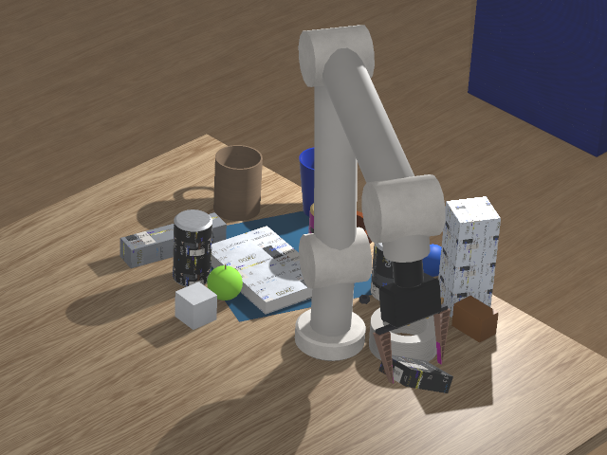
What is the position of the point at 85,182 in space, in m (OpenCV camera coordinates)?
(-0.545, -0.113, 5.808)

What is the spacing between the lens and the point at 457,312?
12.836ft

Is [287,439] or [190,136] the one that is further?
[190,136]

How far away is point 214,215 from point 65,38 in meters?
2.426

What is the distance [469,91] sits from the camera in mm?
6274

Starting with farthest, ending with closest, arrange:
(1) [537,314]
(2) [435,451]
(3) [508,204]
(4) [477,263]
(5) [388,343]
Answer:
(3) [508,204]
(1) [537,314]
(4) [477,263]
(2) [435,451]
(5) [388,343]

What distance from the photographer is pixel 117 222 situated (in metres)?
4.156

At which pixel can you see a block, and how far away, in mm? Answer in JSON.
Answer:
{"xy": [474, 318], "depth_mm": 3886}

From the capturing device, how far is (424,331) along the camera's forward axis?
383.5cm

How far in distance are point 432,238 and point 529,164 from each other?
45.7cm

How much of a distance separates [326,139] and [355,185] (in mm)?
98

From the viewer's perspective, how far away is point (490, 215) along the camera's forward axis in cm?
387.7

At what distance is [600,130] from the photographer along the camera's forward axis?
235.62 inches

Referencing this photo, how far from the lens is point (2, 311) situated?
12.819ft

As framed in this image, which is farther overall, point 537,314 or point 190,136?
point 190,136

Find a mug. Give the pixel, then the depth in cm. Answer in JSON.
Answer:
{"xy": [237, 182], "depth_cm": 413.5}

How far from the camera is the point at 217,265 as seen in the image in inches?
158.87

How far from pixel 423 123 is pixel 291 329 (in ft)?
7.550

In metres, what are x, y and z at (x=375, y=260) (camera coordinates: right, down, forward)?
(0.122, 0.056, 3.954)
